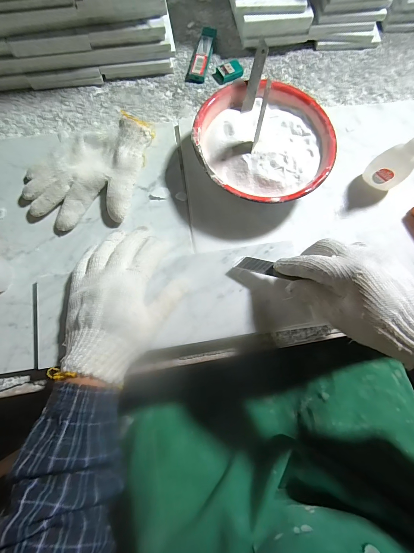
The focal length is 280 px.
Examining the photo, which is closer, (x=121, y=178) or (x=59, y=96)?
(x=121, y=178)

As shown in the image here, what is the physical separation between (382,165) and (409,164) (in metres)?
0.028

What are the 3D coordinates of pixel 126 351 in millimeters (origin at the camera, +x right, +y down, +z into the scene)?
(-76, 72, 269)

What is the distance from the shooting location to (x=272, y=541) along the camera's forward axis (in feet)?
0.977

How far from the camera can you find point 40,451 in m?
0.221

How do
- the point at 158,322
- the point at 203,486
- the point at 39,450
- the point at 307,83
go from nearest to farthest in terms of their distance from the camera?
the point at 39,450 < the point at 158,322 < the point at 203,486 < the point at 307,83

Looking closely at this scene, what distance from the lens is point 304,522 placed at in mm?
305

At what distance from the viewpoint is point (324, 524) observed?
11.83 inches

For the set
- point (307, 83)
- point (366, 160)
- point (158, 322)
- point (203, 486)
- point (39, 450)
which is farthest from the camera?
point (307, 83)

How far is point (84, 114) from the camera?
1.333 feet

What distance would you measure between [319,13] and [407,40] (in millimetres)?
163

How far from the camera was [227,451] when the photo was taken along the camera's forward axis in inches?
14.67

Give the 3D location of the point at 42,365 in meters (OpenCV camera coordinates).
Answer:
(-0.175, 0.095, 0.301)

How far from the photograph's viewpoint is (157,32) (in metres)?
0.382

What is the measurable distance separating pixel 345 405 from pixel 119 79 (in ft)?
1.898

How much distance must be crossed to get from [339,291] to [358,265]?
0.091 ft

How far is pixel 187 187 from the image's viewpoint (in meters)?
0.367

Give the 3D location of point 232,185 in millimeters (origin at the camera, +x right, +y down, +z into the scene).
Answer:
(31, -110, 339)

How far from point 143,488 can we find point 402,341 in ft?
1.110

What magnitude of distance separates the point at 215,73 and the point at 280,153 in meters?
0.197

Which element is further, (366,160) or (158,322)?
(366,160)

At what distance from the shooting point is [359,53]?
45.2cm

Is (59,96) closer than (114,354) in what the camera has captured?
No
